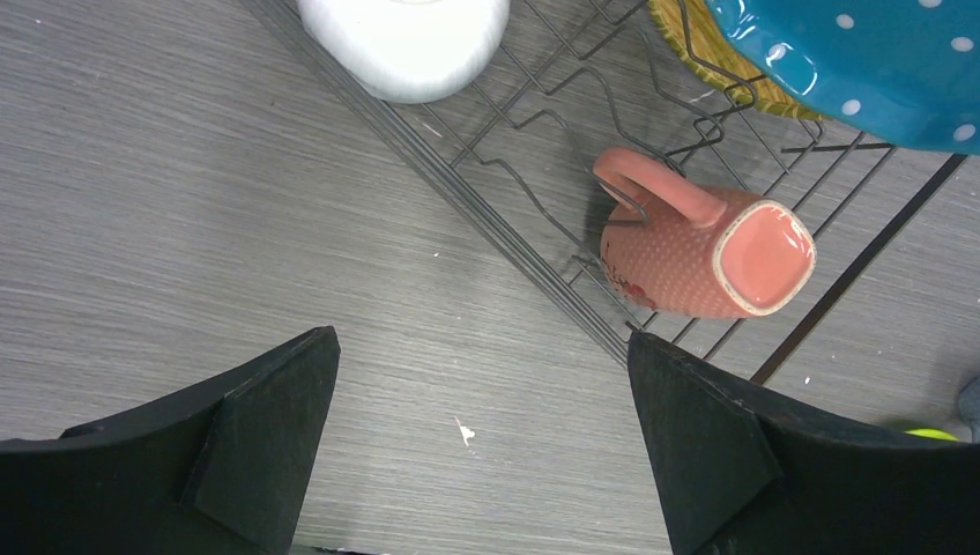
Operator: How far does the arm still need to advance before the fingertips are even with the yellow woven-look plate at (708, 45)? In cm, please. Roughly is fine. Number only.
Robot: 25
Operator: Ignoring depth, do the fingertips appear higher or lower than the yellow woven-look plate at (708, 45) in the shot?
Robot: lower
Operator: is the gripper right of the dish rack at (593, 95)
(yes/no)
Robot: no
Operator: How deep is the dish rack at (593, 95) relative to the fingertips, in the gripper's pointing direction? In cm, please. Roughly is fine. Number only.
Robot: 23
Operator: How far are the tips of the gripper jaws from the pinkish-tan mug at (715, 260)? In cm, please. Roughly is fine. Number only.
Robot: 14
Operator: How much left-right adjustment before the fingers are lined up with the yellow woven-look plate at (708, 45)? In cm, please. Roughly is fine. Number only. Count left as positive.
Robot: -15
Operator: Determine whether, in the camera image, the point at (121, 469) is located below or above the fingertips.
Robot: below
